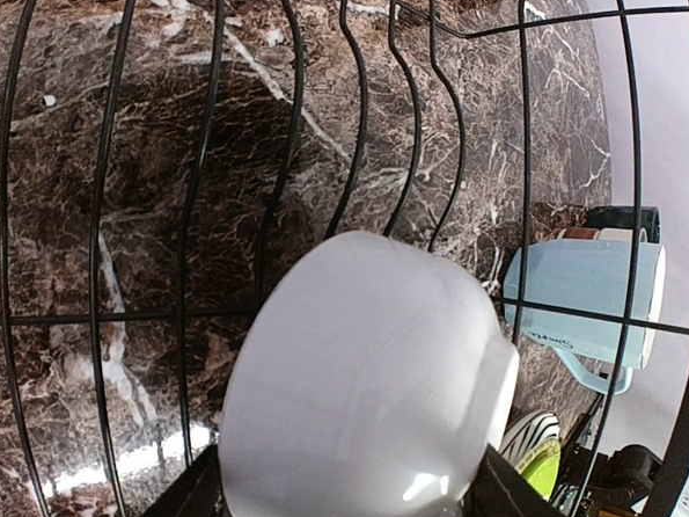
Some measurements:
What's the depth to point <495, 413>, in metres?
0.087 metres.

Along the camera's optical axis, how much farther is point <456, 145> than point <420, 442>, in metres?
0.145 metres.

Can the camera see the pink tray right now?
No.

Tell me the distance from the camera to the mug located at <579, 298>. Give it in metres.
0.217 metres.

